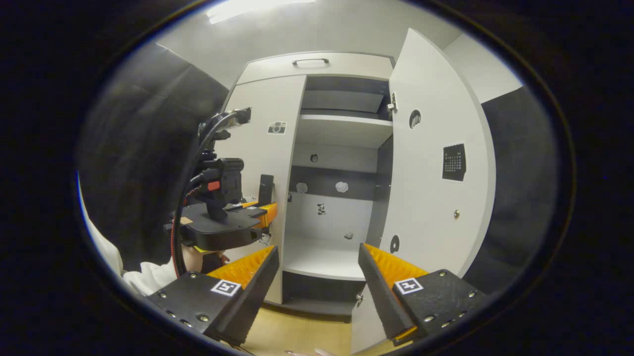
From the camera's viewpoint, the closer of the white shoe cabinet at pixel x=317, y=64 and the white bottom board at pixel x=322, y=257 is the white shoe cabinet.
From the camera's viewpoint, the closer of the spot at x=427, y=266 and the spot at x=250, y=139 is the spot at x=427, y=266.
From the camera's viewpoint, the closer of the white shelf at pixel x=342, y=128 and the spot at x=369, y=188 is the white shelf at pixel x=342, y=128.
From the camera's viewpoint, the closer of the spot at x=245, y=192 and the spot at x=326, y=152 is the spot at x=245, y=192.
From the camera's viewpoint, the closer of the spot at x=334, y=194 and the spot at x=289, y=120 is the spot at x=289, y=120.
